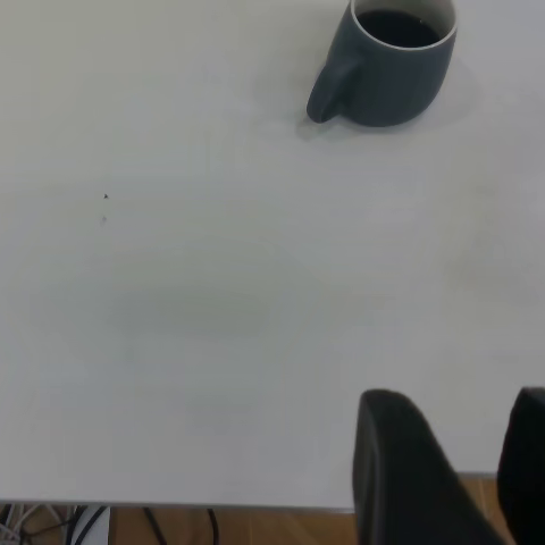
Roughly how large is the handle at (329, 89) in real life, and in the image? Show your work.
Physical size ≈ 5.7 cm
Endpoints: (314, 121), (347, 56)
Size in pixels = sqrt((347 - 314)^2 + (121 - 56)^2) = 73 px
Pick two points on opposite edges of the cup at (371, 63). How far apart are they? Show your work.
Physical size ≈ 9.2 cm
Endpoints: (326, 63), (447, 63)
Size in pixels = 447 - 326 = 121 px
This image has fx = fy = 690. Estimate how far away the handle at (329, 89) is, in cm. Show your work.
Depth = focal length * physical size / size in pixels = 690 * 5.7 / 73 = 53.9 cm
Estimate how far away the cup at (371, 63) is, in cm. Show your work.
Depth = focal length * physical size / size in pixels = 690 * 9.2 / 121 = 52.5 cm
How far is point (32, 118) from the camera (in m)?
0.59
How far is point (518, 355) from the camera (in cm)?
49.4
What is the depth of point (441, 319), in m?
0.51
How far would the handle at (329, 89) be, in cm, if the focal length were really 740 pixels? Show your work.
Depth = focal length * physical size / size in pixels = 740 * 5.7 / 73 = 57.8 cm
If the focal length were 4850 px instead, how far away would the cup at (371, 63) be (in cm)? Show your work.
Depth = focal length * physical size / size in pixels = 4850 * 9.2 / 121 = 368.8 cm
